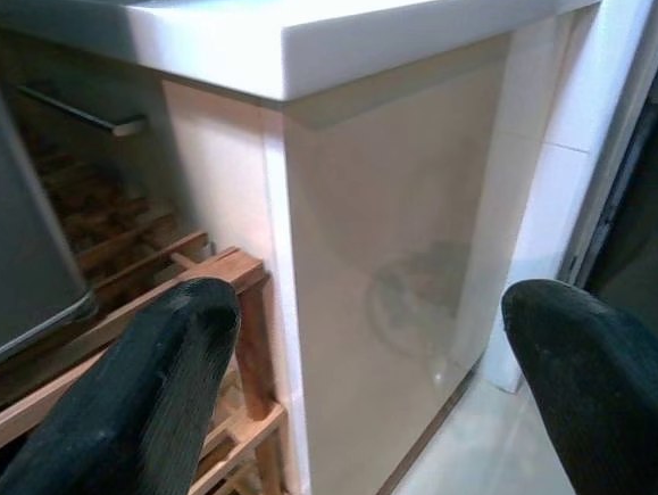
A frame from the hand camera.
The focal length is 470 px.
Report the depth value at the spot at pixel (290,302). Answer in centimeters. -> Around 36.2 cm.
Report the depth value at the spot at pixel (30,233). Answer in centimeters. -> Around 25.4 cm.
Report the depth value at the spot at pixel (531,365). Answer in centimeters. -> Around 9.1 cm.
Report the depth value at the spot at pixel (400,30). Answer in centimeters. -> Around 28.8 cm.
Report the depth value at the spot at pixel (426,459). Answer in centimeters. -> Around 88.0 cm.
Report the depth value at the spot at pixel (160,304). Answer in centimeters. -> Around 8.1 cm.
